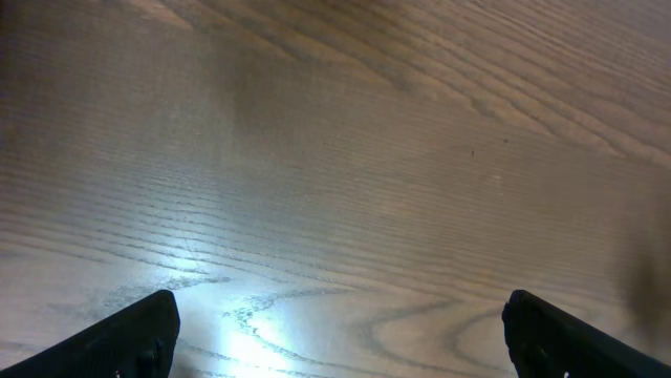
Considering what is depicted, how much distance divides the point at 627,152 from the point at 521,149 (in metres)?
0.145

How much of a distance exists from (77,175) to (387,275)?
0.849ft

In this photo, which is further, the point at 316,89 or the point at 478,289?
the point at 478,289

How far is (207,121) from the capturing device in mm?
257

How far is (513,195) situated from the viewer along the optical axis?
0.340 meters

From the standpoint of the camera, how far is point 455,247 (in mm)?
330

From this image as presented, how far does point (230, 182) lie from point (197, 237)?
50mm

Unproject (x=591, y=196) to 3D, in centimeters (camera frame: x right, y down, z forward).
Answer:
(27.7, 0.7, 36.8)

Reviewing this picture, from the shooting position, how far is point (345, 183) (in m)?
0.292

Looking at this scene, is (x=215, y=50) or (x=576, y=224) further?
(x=576, y=224)

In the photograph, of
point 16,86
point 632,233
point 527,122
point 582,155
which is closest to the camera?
point 16,86

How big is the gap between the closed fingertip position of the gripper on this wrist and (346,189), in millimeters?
201

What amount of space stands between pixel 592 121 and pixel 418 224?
223mm

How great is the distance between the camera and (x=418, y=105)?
0.301 metres

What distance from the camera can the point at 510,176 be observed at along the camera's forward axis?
33.6 cm

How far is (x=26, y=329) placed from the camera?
0.798 ft

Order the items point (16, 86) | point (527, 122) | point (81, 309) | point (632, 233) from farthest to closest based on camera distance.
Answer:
point (632, 233) > point (527, 122) > point (81, 309) > point (16, 86)

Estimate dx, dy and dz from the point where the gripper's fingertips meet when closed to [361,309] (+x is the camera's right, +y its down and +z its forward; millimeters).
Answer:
(22, 75, 217)

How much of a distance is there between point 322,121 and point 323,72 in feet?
0.126

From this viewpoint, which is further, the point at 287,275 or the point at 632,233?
the point at 632,233

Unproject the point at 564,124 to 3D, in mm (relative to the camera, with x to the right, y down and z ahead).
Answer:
(232, -67, 346)

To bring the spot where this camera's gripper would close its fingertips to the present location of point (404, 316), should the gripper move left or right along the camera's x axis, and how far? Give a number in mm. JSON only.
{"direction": "right", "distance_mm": 64}

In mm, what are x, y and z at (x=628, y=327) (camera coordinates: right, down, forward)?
(354, 167, 411)

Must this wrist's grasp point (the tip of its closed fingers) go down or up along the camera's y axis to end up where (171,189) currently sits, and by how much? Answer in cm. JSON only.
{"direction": "up", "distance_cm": 3.4}

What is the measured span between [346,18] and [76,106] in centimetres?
20.9

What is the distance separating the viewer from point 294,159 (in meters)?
0.278

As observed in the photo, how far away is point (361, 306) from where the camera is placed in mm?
312
